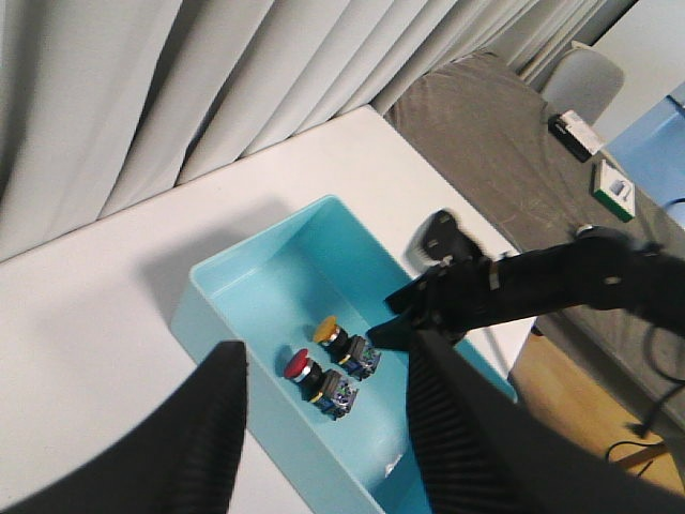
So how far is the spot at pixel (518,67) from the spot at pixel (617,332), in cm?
104.6 centimeters.
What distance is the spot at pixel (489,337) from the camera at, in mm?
794 millimeters.
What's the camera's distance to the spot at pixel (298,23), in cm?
49.8 centimeters.
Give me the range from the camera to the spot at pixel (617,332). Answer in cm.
100.2 centimeters.
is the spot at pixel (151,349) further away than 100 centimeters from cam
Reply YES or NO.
NO.
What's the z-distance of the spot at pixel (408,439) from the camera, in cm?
61.7 centimeters.
